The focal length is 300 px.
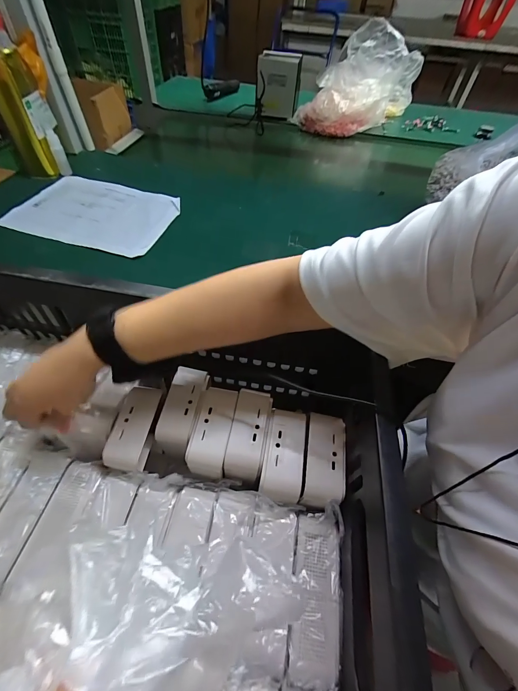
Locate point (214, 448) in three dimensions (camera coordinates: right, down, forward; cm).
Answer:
(-5.0, 11.4, 33.9)

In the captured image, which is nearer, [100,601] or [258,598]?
[100,601]

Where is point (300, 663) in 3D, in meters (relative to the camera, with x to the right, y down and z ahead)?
(0.034, 0.263, 0.255)

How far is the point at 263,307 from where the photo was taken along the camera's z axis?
0.939ft

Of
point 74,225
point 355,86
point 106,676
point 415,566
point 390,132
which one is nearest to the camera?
point 106,676

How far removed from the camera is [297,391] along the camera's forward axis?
0.461 m

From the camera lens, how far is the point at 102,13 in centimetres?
144.8

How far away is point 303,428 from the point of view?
34.9cm

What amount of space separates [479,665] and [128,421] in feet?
1.214

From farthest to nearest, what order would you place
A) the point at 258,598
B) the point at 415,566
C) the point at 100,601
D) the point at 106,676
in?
the point at 415,566, the point at 258,598, the point at 100,601, the point at 106,676

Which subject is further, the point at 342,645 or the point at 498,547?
the point at 342,645

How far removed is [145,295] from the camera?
353mm

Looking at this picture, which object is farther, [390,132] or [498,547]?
[390,132]

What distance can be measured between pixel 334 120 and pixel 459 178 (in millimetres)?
553

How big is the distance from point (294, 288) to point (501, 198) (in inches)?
6.05

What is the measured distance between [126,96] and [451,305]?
256.4 cm

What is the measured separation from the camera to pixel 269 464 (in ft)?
1.079

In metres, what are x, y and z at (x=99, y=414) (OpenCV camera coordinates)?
(-0.184, 0.080, 0.350)

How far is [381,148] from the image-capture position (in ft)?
3.103

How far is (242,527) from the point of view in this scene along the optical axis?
318mm

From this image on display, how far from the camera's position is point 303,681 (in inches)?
9.93

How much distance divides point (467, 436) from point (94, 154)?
0.892 meters

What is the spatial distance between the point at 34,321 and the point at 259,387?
33.5cm
